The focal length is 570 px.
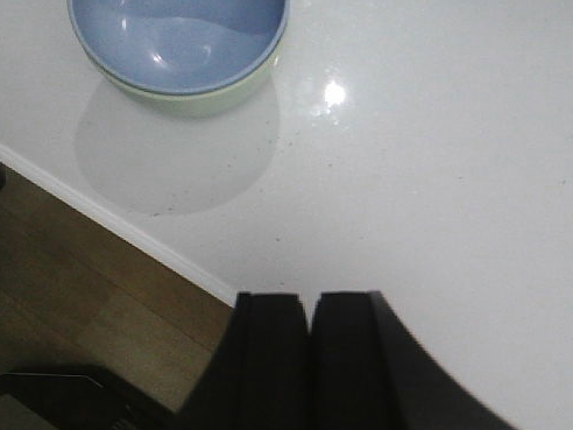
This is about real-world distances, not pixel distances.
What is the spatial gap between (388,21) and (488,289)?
21.6cm

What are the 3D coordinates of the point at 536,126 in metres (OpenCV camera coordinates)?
(0.177, -0.063, 0.402)

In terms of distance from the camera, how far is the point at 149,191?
1.252ft

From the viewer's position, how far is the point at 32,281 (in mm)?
1196

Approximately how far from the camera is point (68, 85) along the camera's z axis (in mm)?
412

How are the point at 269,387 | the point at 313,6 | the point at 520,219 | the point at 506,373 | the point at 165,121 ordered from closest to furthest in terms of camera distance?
1. the point at 269,387
2. the point at 506,373
3. the point at 520,219
4. the point at 165,121
5. the point at 313,6

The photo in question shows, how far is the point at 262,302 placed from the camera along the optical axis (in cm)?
11.0

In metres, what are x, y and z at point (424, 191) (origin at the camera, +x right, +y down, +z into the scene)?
(0.093, -0.016, 0.384)

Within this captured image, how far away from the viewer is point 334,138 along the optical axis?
0.398 m

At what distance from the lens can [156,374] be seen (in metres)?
1.131

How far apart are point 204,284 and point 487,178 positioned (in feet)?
0.660

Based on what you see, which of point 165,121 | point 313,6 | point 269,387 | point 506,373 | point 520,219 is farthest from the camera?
point 313,6

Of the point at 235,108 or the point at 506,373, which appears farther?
the point at 235,108

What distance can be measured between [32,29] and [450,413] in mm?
442

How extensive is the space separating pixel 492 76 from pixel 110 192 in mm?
285

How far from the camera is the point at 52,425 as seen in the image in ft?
2.985

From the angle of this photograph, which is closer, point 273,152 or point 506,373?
point 506,373

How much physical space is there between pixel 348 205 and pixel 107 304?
2.992ft

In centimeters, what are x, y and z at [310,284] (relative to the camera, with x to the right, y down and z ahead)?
(1.5, 4.3, 36.0)

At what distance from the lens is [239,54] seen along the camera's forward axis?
397 mm

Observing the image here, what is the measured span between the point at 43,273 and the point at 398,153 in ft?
3.293

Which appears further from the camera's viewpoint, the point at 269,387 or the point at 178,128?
the point at 178,128

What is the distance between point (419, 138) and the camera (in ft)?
1.308
